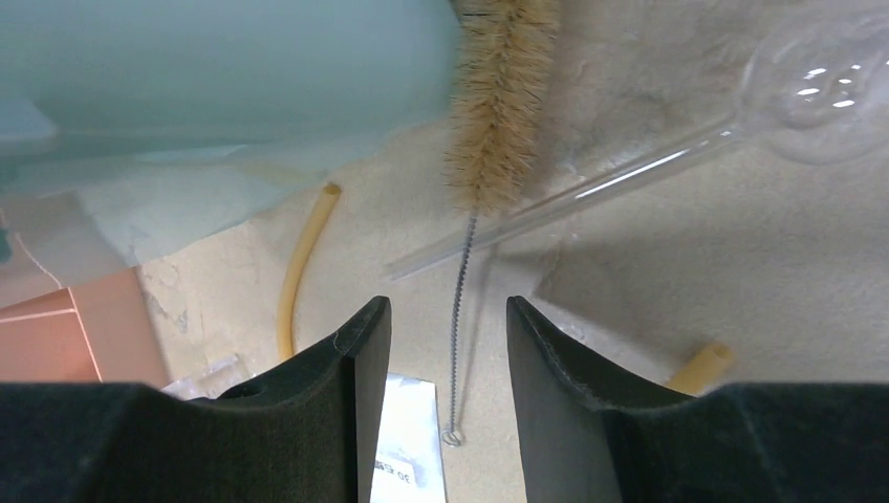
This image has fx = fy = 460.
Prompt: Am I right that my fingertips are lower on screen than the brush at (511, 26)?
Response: Yes.

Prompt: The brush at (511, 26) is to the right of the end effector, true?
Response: yes

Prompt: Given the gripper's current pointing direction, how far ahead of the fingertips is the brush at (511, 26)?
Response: 4.9 centimeters more.

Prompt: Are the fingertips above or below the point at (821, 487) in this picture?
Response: The fingertips appear above the point at (821, 487) in the picture.

